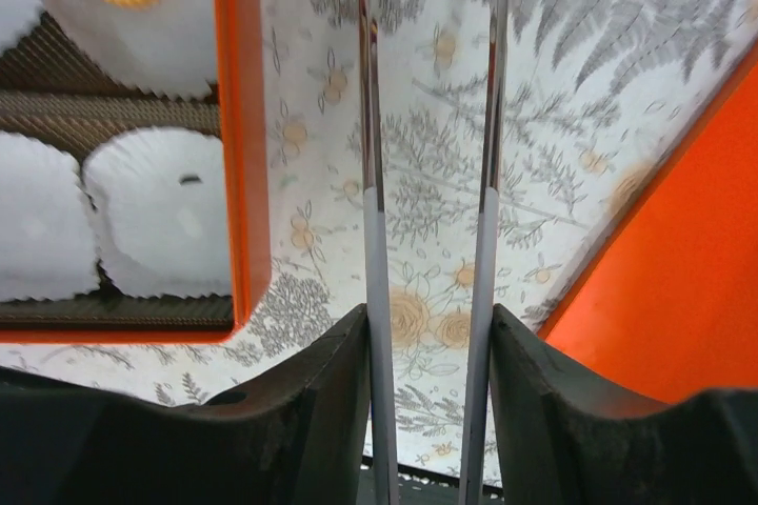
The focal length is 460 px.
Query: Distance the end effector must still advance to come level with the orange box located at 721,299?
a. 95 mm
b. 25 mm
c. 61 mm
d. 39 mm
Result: a
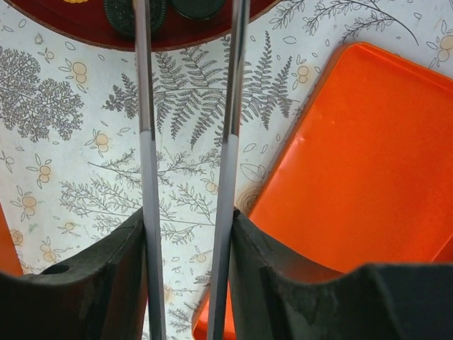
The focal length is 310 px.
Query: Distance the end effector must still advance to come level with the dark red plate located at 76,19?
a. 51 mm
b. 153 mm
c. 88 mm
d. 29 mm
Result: b
